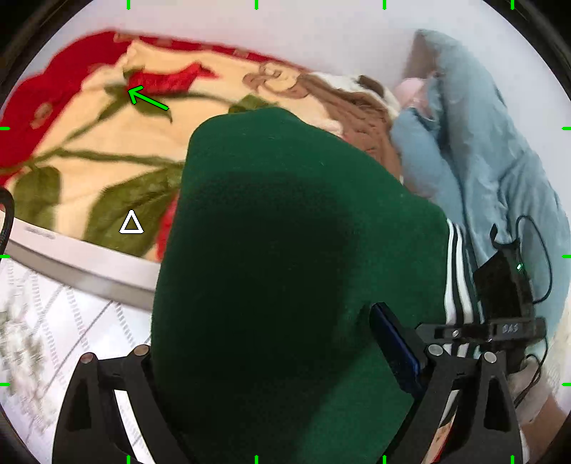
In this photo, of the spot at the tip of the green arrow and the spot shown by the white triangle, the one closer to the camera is the spot shown by the white triangle.
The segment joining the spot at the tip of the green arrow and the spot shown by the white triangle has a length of 9.7 inches.
